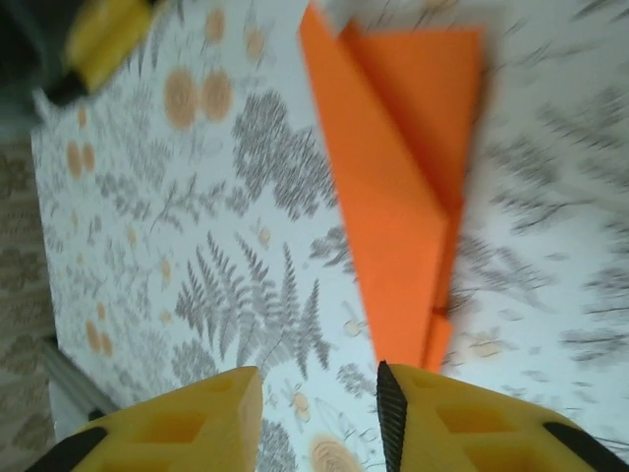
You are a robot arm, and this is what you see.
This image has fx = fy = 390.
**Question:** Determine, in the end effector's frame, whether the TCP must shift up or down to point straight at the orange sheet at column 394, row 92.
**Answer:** up

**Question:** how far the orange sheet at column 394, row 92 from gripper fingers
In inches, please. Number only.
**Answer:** 4.4

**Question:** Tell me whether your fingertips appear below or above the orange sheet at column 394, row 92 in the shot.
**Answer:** below

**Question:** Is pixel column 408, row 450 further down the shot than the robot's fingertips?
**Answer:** yes

